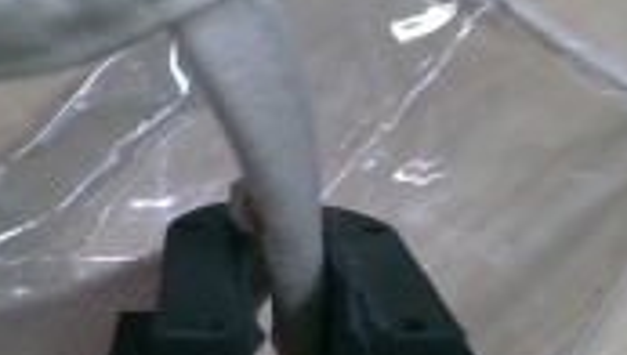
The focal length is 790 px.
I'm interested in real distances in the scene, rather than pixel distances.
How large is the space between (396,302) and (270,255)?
19mm

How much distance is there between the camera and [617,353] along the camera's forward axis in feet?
0.870

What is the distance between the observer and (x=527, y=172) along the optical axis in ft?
0.973

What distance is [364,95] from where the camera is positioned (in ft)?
1.001

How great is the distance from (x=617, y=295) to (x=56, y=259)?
0.621 ft

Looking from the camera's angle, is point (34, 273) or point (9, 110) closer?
point (34, 273)

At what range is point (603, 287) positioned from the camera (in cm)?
27.7

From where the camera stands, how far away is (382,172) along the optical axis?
0.289 m

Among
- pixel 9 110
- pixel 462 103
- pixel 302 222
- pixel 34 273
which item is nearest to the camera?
pixel 302 222

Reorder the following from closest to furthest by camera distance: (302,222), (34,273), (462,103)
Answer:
(302,222)
(34,273)
(462,103)

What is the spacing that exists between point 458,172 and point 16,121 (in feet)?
0.532

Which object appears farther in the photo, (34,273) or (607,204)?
(607,204)

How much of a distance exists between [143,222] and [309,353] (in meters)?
0.176

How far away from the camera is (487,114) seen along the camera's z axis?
0.308 metres

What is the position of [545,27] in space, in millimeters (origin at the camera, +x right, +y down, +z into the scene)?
(91, -59, 333)

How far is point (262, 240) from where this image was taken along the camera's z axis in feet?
0.332

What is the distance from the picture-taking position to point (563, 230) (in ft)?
0.939

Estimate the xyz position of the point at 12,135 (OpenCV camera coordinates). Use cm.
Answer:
(-11.0, -1.5, 27.8)

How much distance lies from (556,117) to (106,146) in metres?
0.168

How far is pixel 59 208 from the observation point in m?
0.267

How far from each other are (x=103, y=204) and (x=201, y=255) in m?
0.184

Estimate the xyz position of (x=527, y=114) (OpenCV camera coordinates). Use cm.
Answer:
(7.9, -2.3, 31.0)

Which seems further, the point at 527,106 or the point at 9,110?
the point at 527,106
